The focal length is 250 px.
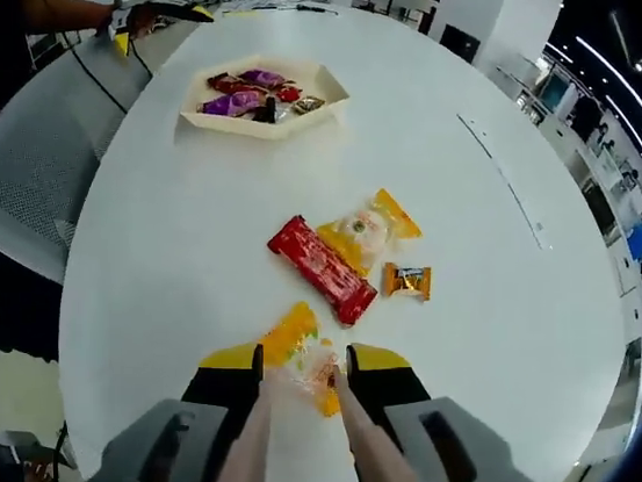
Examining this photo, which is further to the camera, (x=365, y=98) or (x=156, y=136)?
(x=365, y=98)

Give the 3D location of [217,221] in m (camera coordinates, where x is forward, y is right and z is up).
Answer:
(0.188, -0.084, 0.016)

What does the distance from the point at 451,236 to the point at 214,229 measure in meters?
0.220

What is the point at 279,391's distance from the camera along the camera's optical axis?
0.444 ft

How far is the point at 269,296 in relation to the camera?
16.6cm

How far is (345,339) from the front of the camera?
0.160 m

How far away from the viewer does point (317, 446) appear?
120mm

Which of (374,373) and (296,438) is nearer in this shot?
(374,373)

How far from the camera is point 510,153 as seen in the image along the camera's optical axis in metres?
0.360

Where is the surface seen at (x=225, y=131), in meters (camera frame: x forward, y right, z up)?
(0.239, -0.105, 0.122)

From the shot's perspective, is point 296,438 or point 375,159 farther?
point 375,159

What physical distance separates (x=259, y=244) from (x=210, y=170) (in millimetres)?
96

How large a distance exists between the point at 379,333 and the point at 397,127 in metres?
0.267

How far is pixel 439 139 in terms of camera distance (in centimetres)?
30.8

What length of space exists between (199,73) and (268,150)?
0.617 feet

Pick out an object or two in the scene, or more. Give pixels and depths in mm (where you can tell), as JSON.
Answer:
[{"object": "distant hexagonal tray", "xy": [327, 103]}, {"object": "smooth white table", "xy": [171, 249], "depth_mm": 169}, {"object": "yellow-orange wrapped snack", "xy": [301, 359]}]

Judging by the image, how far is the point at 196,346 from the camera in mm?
140

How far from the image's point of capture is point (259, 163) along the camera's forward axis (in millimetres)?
224
